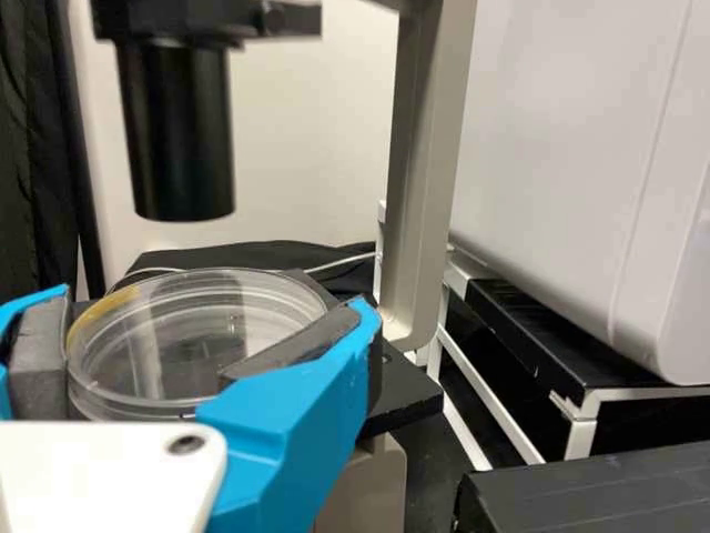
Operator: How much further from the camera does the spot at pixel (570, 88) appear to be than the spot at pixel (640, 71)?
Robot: by 5.2 centimetres
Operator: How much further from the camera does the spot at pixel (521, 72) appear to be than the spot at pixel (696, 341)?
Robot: by 10.0 centimetres
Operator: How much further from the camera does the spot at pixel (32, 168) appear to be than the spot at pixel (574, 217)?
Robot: by 51.3 centimetres
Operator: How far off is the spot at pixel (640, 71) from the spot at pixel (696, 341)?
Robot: Around 14.1 centimetres.
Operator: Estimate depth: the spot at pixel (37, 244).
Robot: Depth: 86.1 centimetres.
